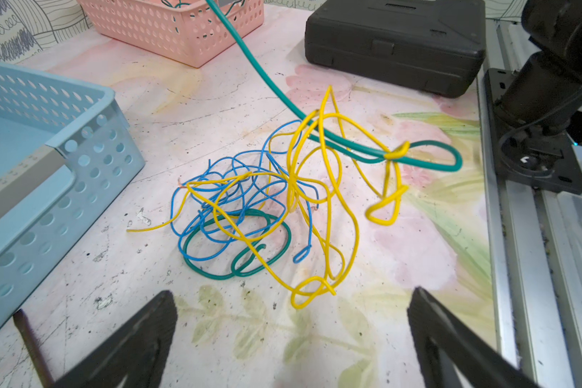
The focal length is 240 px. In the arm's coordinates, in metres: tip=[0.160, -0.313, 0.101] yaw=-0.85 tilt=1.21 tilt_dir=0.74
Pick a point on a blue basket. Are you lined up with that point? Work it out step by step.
Blue basket: at (20, 110)
Going straight down, the gripper lands at: (297, 345)
Gap right in the image ≈ -0.314 m
Gap up in the image ≈ 0.206 m
Image right, in the arm's axes = (cos(yaw), sin(yaw)) = (cos(-0.85), sin(-0.85)) = (0.660, -0.751)
Image up, in the arm's axes = (-sin(yaw), cos(yaw)) = (0.751, 0.660)
Move = gap right * image right + gap up * image up = -0.314 * (0.660, -0.751) + 0.206 * (0.751, 0.660) = (-0.053, 0.372) m
New position = tip + move = (0.160, -0.313) + (-0.053, 0.372) = (0.107, 0.059) m
Distance to move = sqrt((-0.053)^2 + 0.372^2) = 0.376 m
Lined up (within 0.02 m)? 0.376 >= 0.02, so no
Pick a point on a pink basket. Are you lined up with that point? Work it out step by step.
Pink basket: at (185, 34)
Going straight down, the gripper lands at: (297, 345)
Gap right in the image ≈ -0.150 m
Gap up in the image ≈ 0.331 m
Image right, in the arm's axes = (cos(yaw), sin(yaw)) = (cos(-0.85), sin(-0.85)) = (0.660, -0.751)
Image up, in the arm's axes = (-sin(yaw), cos(yaw)) = (0.751, 0.660)
Move = gap right * image right + gap up * image up = -0.150 * (0.660, -0.751) + 0.331 * (0.751, 0.660) = (0.150, 0.331) m
New position = tip + move = (0.160, -0.313) + (0.150, 0.331) = (0.310, 0.018) m
Distance to move = sqrt(0.150^2 + 0.331^2) = 0.363 m
Lined up (within 0.02 m)? 0.363 >= 0.02, so no
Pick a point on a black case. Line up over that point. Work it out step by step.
Black case: at (412, 43)
Going straight down, the gripper lands at: (297, 345)
Gap right in the image ≈ 0.150 m
Gap up in the image ≈ 0.282 m
Image right, in the arm's axes = (cos(yaw), sin(yaw)) = (cos(-0.85), sin(-0.85)) = (0.660, -0.751)
Image up, in the arm's axes = (-sin(yaw), cos(yaw)) = (0.751, 0.660)
Move = gap right * image right + gap up * image up = 0.150 * (0.660, -0.751) + 0.282 * (0.751, 0.660) = (0.311, 0.073) m
New position = tip + move = (0.160, -0.313) + (0.311, 0.073) = (0.471, -0.240) m
Distance to move = sqrt(0.311^2 + 0.073^2) = 0.319 m
Lined up already (within 0.02 m)? 0.319 >= 0.02, so no
